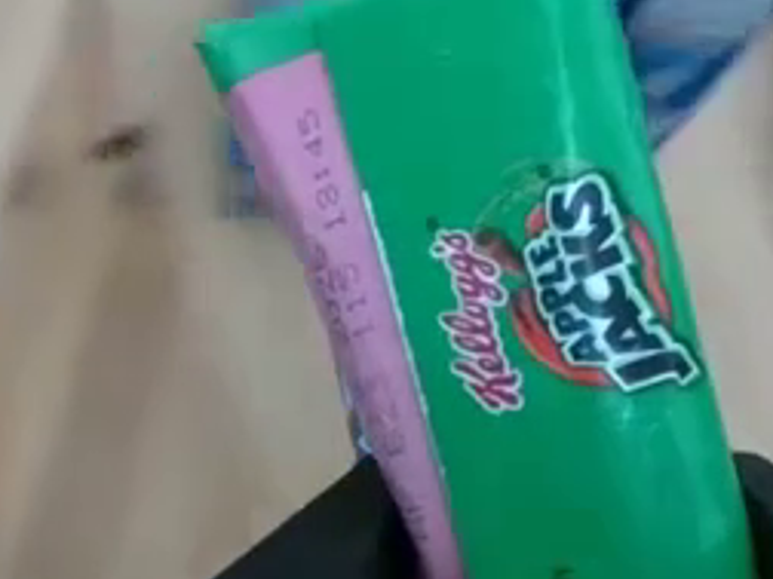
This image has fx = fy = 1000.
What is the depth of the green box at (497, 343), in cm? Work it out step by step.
Actual span ≈ 3.2 cm
Endpoints: (345, 384), (689, 292)
Apparent span = √((689 - 345)² + (384 - 292)²) = 356 px
Distance = focal length × actual span / apparent span = 1000 × 3.2 / 356 = 9.0 cm
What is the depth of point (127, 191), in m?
0.45
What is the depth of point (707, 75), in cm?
29.3
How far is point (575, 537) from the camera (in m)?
0.09
